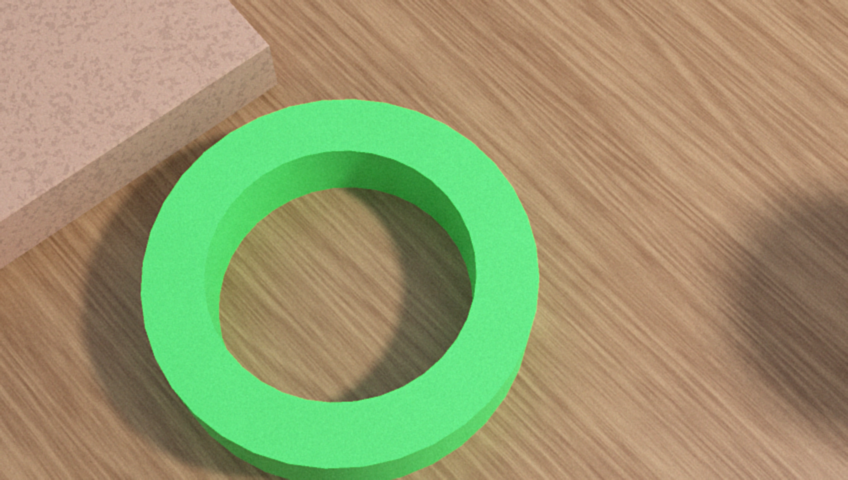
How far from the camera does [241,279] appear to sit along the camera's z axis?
0.329m

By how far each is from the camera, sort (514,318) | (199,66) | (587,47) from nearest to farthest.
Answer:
(514,318) < (199,66) < (587,47)

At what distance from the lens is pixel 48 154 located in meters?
0.319

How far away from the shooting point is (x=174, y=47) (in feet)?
1.097

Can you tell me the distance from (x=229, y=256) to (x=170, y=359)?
46 millimetres

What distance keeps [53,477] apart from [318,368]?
0.261 ft

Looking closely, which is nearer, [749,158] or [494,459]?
[494,459]

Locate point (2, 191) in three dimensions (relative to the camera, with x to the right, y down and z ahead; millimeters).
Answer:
(-122, -14, 314)

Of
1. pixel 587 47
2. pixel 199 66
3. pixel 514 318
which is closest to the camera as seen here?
pixel 514 318

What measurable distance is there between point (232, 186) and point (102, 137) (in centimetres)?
4.3

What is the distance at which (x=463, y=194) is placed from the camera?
12.36 inches

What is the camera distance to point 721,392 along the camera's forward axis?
1.034 ft

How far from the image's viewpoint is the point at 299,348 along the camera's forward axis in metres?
0.320

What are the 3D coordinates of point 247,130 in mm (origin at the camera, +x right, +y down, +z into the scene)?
(-52, -32, 322)

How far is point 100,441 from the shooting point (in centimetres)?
30.9

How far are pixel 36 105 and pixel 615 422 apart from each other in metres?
0.195

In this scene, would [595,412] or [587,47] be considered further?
[587,47]

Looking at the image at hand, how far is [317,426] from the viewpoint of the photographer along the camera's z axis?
286 mm

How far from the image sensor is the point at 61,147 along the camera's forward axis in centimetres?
32.0

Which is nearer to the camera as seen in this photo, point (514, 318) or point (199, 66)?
point (514, 318)

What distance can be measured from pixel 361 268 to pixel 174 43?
0.090 m

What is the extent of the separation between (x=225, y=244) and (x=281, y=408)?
59 mm

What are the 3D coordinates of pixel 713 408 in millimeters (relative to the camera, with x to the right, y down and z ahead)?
(83, 48, 313)
